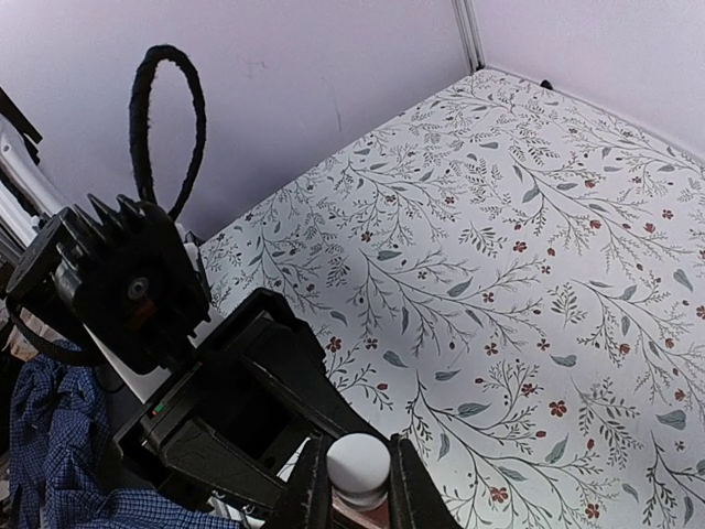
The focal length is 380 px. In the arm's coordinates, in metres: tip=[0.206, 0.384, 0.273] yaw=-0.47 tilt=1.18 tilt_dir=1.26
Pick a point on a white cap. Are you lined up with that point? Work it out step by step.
White cap: pixel (358, 457)
Where the gripper would land if it went straight down: (463, 501)
Offset right in the picture ≈ 0.005 m (measured parallel to the ground, though from here the point appears left of the landing spot)
Offset up in the picture ≈ -0.004 m
Picture right, in the arm's axes = (cos(yaw), sin(yaw)) = (cos(-0.47), sin(-0.47)) = (0.892, -0.453)
Picture up, in the arm's axes = (-sin(yaw), cos(yaw)) = (0.453, 0.892)
Move = offset right * picture right + offset up * picture up = 0.005 * (0.892, -0.453) + (-0.004) * (0.453, 0.892) = (0.003, -0.006) m
Target = tip + move = (0.206, 0.384) + (0.003, -0.006) = (0.209, 0.378) m
Distance to move = sqrt(0.003^2 + (-0.006)^2) = 0.007 m
Lined up (within 0.02 m)? 0.007 < 0.02, so yes
